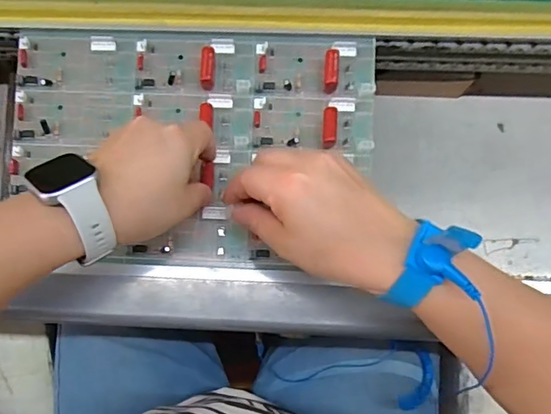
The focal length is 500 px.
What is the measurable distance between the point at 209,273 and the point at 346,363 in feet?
0.751

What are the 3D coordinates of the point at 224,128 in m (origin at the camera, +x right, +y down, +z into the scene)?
(-0.043, -0.060, 0.408)

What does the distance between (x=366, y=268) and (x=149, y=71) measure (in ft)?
0.784

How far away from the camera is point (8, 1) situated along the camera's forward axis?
1.301 ft

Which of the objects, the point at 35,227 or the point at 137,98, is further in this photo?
the point at 137,98

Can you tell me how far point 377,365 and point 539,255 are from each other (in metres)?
0.185

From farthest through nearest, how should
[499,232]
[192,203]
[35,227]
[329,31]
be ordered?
1. [499,232]
2. [329,31]
3. [192,203]
4. [35,227]

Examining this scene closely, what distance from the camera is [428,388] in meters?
0.540

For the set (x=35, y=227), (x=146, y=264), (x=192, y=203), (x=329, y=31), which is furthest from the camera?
(x=329, y=31)

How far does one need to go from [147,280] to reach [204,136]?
11.7cm

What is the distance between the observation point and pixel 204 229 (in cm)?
39.1

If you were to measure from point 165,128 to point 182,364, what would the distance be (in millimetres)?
298

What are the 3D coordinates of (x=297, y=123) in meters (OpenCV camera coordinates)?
(0.013, -0.063, 0.419)

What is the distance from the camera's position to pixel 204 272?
1.236 ft

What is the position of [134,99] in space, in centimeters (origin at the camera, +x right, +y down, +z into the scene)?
(-11.4, -8.4, 40.0)

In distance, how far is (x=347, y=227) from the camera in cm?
29.8

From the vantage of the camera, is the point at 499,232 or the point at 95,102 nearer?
the point at 95,102

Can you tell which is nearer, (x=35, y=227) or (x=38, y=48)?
(x=35, y=227)

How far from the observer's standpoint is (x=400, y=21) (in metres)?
0.438

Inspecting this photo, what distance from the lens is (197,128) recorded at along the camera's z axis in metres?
0.335

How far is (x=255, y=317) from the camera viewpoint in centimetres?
37.0

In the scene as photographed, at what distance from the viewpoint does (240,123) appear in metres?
0.410

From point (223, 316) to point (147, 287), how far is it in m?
0.063
